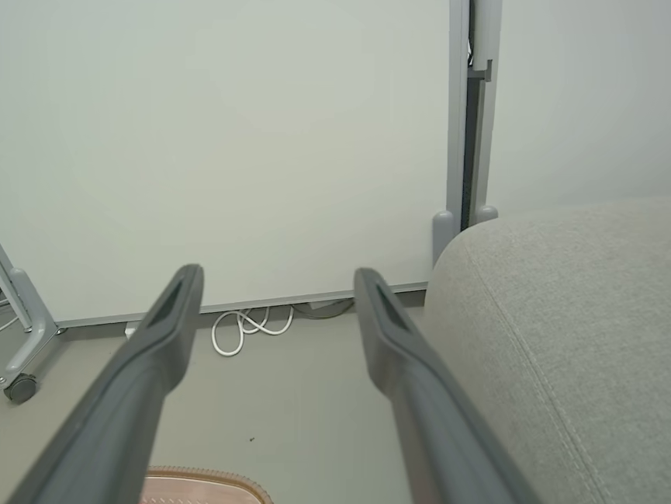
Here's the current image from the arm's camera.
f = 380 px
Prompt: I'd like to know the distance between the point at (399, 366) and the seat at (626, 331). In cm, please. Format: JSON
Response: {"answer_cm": 29.1}

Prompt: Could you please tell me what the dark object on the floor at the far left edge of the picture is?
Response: A caster wheel

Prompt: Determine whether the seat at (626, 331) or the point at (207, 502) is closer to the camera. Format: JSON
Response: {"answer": "seat"}

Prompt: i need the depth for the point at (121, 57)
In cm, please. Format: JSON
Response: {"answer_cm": 58.6}

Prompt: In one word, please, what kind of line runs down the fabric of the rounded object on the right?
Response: Seam

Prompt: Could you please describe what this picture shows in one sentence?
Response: Two grey gripper fingers reach out over a grey floor, with white panels behind, a light grey upholstered piece of furniture on the right, a loose white cable on the floor and part of a pinkish object at the bottom.

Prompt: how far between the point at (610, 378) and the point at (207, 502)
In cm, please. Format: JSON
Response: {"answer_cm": 43.3}

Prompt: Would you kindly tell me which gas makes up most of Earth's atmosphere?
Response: Nitrogen

